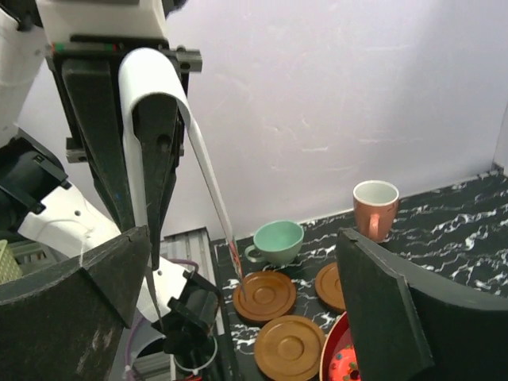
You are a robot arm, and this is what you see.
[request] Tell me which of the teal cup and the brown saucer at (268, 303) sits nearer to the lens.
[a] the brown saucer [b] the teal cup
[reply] a
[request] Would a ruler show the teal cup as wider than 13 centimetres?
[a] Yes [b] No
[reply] b
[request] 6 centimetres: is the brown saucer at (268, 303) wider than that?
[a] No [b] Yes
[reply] b
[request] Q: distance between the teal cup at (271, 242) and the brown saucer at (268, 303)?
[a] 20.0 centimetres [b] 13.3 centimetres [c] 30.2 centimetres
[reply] b
